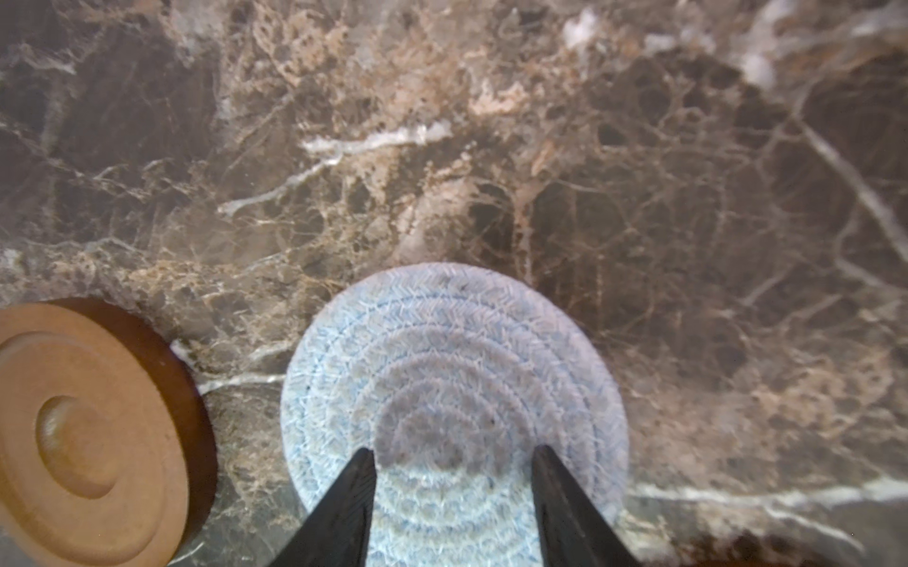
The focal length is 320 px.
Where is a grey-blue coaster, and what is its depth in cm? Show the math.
Position in the image: (454, 382)
Edges: (281, 415), (625, 415)
Size in the image = 625 − 281 = 344 px
Real size ≈ 10.9 cm
Depth = focal length × real size / size in the image = 320 × 10.9 / 344 = 10.1 cm
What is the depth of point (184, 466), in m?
0.111
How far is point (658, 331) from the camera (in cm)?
9.0
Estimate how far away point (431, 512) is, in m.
0.102
